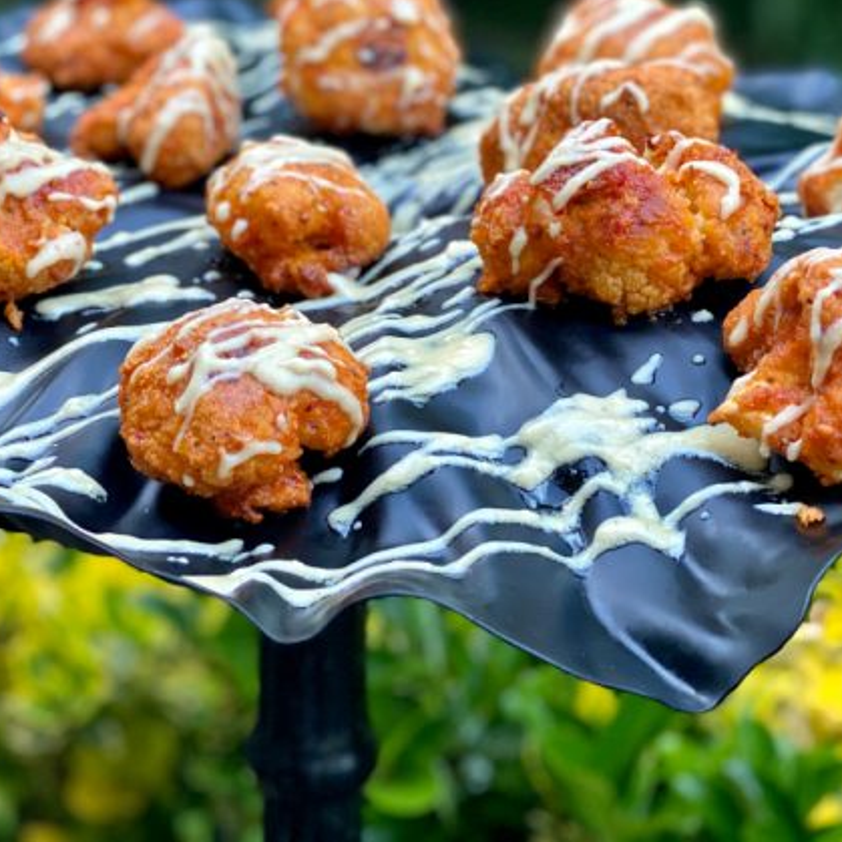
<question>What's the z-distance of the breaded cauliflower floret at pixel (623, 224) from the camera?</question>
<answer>57.2 cm</answer>
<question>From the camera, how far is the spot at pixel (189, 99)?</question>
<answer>63.9 cm</answer>
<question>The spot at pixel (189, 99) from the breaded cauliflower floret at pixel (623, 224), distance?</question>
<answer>11.7 cm</answer>
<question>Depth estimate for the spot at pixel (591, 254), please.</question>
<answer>57.3 cm</answer>
